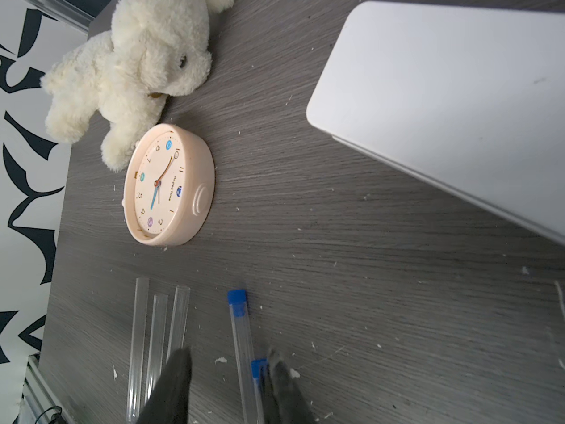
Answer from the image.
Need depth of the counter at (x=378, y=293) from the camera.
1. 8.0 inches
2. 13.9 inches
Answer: 1
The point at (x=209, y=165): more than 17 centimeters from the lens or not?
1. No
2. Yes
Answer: 2
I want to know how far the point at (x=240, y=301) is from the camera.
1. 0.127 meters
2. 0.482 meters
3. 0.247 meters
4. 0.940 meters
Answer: 3
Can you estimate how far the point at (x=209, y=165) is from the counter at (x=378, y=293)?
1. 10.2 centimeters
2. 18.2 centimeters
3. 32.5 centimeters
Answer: 2
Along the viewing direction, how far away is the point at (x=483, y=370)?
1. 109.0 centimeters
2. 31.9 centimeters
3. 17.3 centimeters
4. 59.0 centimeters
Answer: 3
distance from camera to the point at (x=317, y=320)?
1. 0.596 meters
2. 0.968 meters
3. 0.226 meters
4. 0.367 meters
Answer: 3
